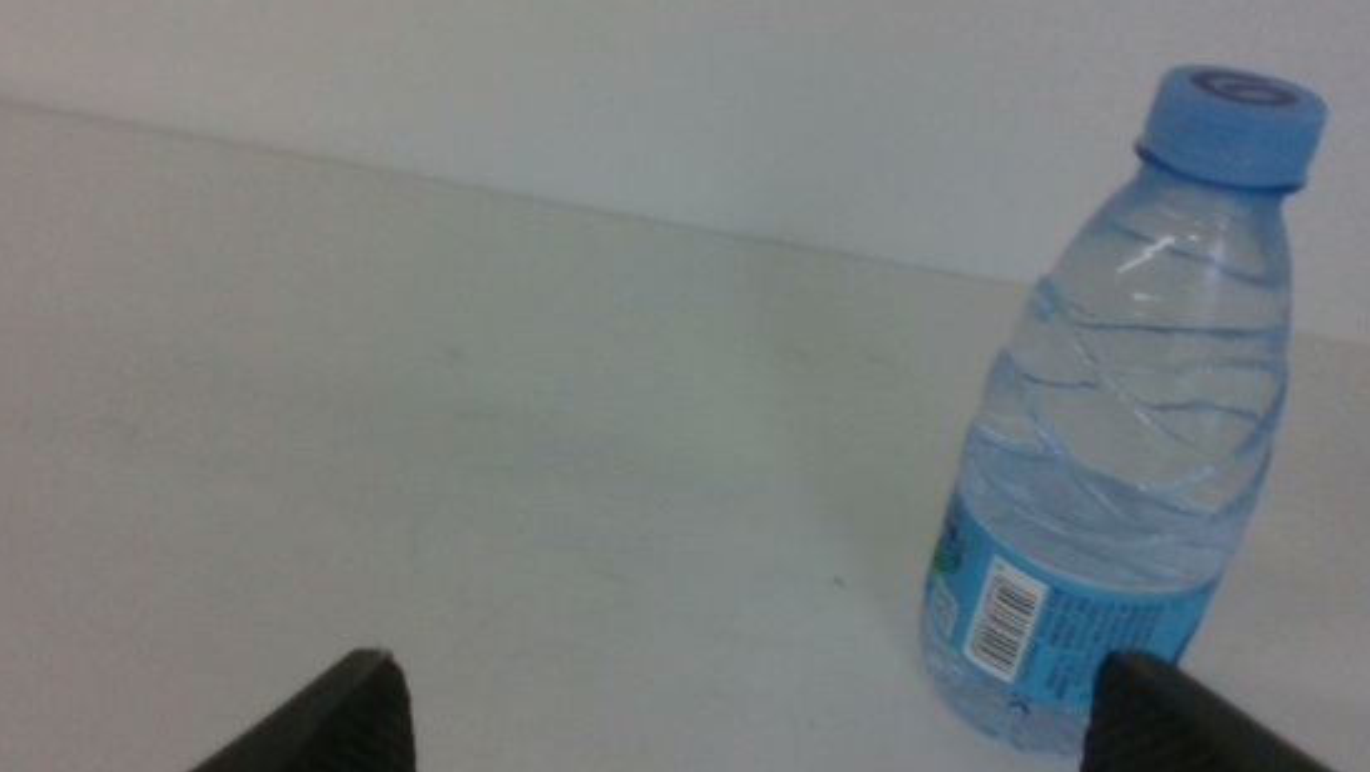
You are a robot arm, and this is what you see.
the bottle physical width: 5.7 centimetres.
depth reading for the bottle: 21.9 centimetres.
